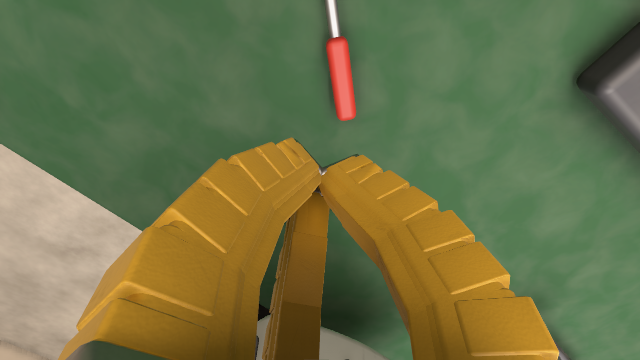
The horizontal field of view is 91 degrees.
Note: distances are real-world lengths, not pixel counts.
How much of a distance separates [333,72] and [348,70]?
12 millimetres

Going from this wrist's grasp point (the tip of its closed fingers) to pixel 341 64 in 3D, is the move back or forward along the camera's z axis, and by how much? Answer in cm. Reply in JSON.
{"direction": "forward", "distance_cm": 12.0}

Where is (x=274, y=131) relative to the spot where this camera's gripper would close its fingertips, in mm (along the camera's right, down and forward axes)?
(-43, -48, 171)

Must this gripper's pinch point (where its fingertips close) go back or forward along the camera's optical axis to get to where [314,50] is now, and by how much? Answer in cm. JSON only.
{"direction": "forward", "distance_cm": 13.1}

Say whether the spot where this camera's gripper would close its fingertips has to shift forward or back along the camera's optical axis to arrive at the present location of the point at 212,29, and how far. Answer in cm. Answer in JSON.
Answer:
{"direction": "forward", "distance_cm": 12.2}

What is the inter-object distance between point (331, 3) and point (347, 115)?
0.288 ft

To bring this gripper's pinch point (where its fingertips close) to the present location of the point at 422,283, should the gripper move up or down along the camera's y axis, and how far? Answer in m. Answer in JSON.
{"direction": "down", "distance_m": 0.023}

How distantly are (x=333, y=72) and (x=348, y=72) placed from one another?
0.01 m

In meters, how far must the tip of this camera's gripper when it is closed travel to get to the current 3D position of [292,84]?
0.17

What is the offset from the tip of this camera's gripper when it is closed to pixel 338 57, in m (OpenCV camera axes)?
(0.016, -0.099, 0.117)

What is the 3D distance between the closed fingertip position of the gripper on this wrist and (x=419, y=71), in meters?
0.19

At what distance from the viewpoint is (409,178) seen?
33.7cm

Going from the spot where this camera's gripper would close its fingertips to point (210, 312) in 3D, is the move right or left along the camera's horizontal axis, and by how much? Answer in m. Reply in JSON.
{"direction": "left", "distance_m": 0.016}

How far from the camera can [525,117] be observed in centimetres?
30.1

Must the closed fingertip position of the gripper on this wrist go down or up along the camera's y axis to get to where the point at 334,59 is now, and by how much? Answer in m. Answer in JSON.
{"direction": "up", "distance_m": 0.098}

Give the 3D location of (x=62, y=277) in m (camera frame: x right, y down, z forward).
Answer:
(-1.200, 0.454, 1.474)

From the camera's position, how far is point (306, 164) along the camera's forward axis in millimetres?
120

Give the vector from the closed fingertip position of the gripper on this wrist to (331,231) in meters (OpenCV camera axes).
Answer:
(0.015, 0.060, 0.241)

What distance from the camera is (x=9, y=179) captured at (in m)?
1.18

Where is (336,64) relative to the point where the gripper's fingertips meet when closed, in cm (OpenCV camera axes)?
(1.5, -9.5, 12.0)
